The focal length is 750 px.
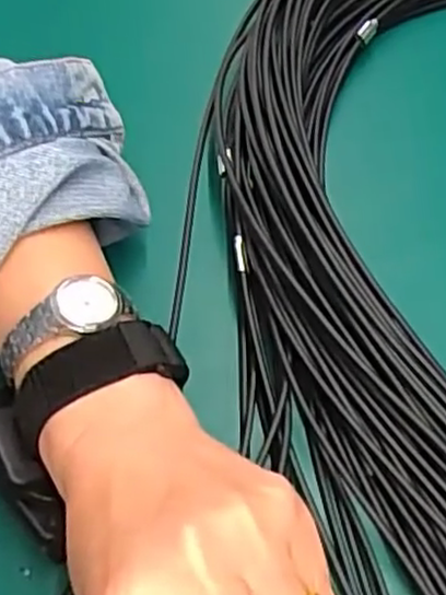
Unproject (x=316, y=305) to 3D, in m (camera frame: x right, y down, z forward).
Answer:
(0.042, 0.003, 0.340)

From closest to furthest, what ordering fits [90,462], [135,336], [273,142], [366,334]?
[90,462] < [135,336] < [366,334] < [273,142]

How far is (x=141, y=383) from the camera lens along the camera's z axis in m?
0.281

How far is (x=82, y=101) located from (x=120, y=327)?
0.129 meters

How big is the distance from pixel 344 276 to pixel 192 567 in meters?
0.166

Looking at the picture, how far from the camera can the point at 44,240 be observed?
0.308 m

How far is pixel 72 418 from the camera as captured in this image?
0.895 ft

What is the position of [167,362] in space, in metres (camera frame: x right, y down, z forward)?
(-0.021, 0.024, 0.295)

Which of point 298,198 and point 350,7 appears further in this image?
point 350,7

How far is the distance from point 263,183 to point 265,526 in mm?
183

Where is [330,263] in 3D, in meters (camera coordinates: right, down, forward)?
(0.049, -0.016, 0.340)

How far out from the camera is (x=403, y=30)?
1.445 ft

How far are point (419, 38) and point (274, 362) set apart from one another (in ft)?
0.758

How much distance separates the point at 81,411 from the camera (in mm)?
273

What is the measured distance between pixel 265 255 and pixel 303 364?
53 millimetres

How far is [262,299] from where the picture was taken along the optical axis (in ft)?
1.135

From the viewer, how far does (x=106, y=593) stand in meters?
0.207

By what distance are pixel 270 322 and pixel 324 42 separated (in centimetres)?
17.9

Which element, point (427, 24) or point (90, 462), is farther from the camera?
point (427, 24)

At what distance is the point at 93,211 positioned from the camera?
0.320 metres

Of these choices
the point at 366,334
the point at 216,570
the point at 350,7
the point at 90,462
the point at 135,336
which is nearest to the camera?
the point at 216,570

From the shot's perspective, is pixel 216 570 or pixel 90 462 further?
pixel 90 462

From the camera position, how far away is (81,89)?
360mm
